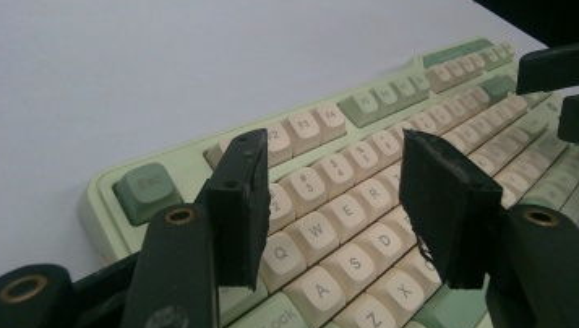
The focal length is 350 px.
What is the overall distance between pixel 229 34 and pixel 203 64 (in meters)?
0.047

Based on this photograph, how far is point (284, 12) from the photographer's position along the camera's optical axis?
0.326 metres

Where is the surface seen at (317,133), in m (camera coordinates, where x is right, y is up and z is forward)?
(0.013, 0.015, 0.170)

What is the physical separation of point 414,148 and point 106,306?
0.269 ft

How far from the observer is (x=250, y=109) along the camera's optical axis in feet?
0.742

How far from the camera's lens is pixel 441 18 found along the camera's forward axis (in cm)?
42.3

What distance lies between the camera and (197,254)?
2.47 inches

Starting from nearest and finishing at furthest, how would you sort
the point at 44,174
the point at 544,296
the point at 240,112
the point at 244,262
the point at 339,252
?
the point at 544,296
the point at 244,262
the point at 339,252
the point at 44,174
the point at 240,112

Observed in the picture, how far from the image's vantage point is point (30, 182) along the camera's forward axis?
0.158 m

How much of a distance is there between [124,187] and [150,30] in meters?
0.170

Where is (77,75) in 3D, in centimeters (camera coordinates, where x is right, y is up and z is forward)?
(-12.4, 5.2, 20.7)

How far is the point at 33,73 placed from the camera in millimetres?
200

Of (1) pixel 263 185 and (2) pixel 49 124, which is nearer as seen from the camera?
(1) pixel 263 185

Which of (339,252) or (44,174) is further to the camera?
(44,174)

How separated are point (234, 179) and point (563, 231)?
0.215 ft

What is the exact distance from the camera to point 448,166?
3.21 inches

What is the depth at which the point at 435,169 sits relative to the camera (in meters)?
0.086

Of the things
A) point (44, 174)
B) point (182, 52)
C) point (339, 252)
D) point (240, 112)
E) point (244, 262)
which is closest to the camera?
point (244, 262)

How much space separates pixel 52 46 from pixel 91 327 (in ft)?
0.714

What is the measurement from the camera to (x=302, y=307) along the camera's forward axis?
4.76 inches

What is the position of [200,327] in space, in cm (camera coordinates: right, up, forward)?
(-1.2, -2.2, 4.8)

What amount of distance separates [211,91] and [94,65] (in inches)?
2.81

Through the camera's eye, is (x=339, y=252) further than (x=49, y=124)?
No
